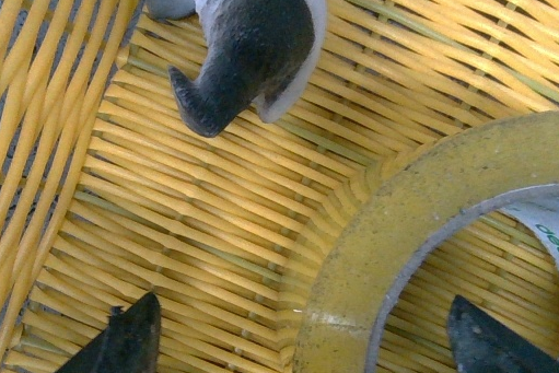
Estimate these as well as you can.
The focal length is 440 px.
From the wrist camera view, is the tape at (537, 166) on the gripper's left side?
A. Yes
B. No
B. No
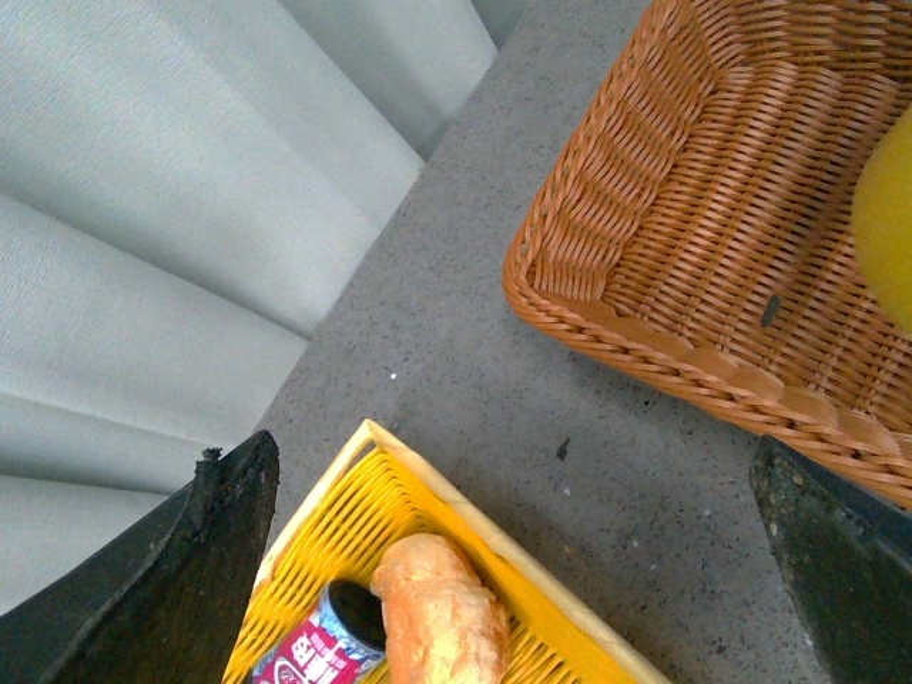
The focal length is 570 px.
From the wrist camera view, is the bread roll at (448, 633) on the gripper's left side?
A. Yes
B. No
A. Yes
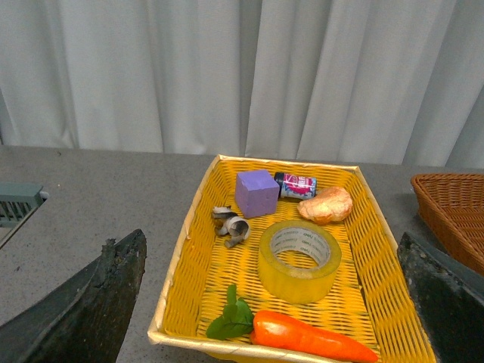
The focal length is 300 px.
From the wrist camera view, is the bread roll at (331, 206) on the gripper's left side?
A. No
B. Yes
A. No
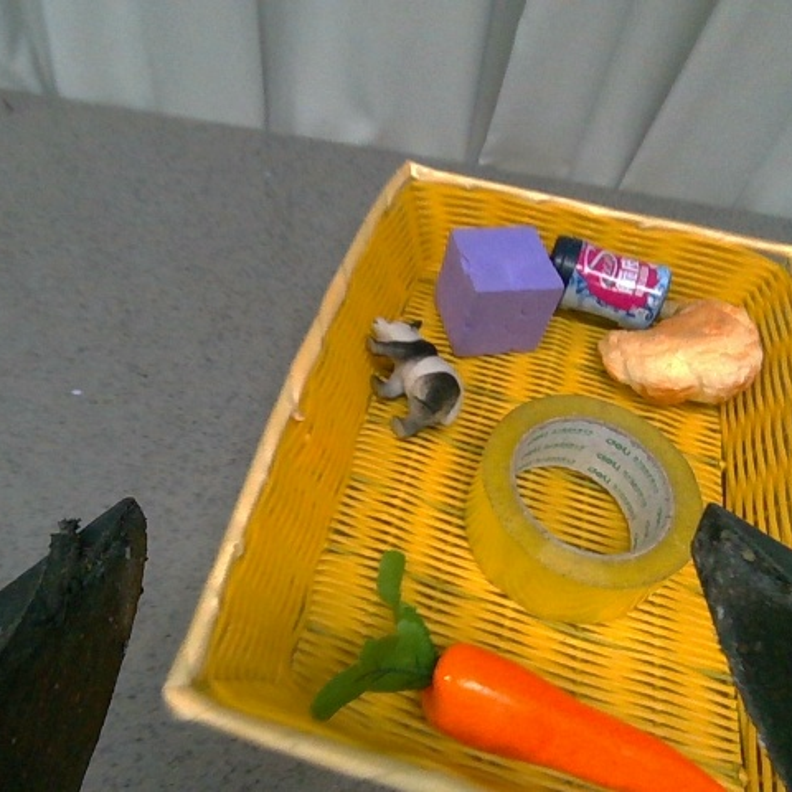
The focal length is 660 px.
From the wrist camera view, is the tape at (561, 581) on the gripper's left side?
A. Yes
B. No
B. No
